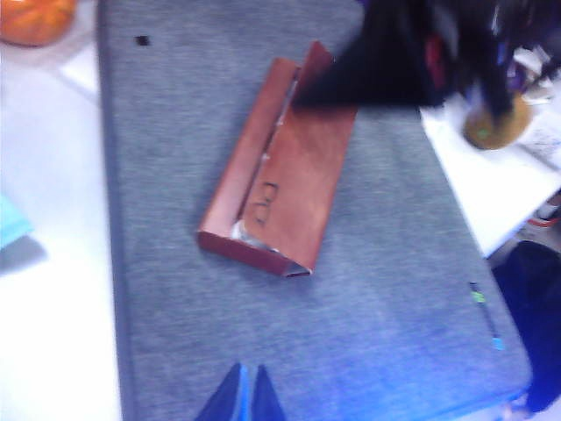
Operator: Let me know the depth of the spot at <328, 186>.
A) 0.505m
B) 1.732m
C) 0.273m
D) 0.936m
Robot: C
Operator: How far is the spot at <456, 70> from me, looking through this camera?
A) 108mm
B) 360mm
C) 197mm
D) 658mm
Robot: C
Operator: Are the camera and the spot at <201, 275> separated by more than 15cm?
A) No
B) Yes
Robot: B
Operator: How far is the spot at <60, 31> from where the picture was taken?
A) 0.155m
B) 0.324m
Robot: B
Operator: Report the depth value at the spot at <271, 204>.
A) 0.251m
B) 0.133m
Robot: A
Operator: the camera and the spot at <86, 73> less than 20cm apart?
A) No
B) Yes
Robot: A
